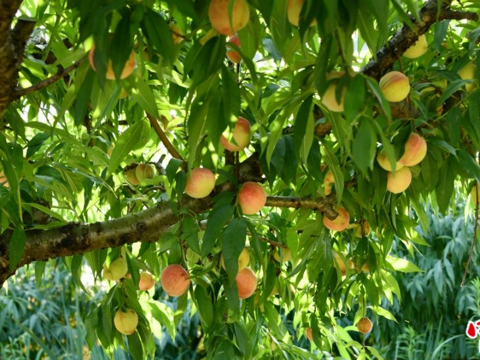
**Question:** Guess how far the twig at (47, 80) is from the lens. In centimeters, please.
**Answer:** 216.2 centimeters

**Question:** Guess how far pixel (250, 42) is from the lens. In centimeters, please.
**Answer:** 213.4 centimeters

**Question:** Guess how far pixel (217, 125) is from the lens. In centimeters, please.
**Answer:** 200.4 centimeters

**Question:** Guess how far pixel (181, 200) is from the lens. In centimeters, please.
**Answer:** 266.7 centimeters

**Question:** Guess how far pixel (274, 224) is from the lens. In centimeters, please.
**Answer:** 316.7 centimeters

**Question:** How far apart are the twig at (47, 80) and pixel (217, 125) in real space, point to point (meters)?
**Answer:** 0.421 meters

